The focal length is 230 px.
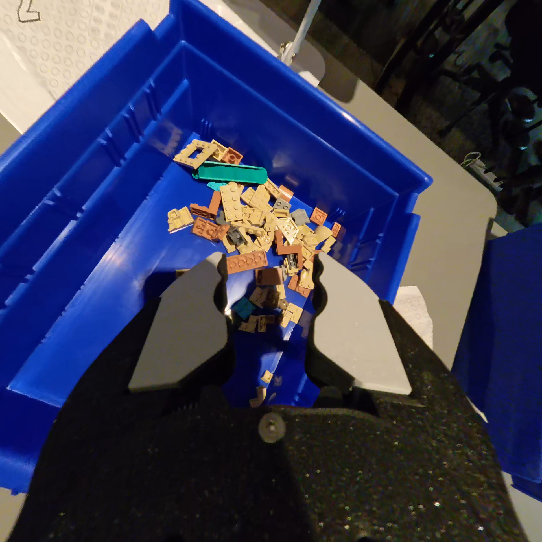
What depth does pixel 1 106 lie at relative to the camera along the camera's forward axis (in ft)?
0.52

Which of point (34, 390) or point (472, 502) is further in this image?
point (34, 390)

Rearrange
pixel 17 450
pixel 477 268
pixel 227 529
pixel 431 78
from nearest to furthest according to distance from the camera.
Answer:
pixel 227 529 → pixel 17 450 → pixel 477 268 → pixel 431 78

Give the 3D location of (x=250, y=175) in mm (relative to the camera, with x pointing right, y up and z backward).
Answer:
(-21, 96, -229)

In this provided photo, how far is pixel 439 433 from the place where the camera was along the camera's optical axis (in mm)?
53

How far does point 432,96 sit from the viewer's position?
4.991 ft

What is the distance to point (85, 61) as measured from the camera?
0.588 feet

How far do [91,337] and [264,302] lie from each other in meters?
0.14

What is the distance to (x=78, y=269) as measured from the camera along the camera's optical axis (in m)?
0.17

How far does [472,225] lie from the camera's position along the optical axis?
32.7 centimetres

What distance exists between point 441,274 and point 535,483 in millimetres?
211

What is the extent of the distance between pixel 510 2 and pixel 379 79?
6.026 ft

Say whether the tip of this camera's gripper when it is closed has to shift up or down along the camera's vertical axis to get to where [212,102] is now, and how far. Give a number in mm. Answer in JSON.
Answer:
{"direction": "up", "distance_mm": 132}

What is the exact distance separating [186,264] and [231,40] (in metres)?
0.17

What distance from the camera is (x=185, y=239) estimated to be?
214 mm

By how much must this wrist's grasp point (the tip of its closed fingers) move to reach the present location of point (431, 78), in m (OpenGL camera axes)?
(1.092, 1.295, -1.400)

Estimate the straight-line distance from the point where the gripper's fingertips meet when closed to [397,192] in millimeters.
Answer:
130

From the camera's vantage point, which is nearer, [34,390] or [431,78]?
[34,390]

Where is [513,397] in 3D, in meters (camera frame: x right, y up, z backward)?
(0.256, -0.134, -0.241)

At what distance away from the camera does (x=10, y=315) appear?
0.14 m

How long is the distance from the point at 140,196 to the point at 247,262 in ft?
0.36

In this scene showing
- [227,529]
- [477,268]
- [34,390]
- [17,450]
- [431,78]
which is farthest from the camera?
[431,78]

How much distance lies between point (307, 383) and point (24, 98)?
0.957 ft

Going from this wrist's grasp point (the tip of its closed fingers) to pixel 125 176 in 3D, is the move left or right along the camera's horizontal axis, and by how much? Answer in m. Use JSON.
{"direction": "left", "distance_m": 0.108}

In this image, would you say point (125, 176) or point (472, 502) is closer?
point (472, 502)

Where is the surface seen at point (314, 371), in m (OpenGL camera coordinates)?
(0.014, -0.033, -0.074)

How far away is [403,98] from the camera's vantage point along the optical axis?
4.610 ft
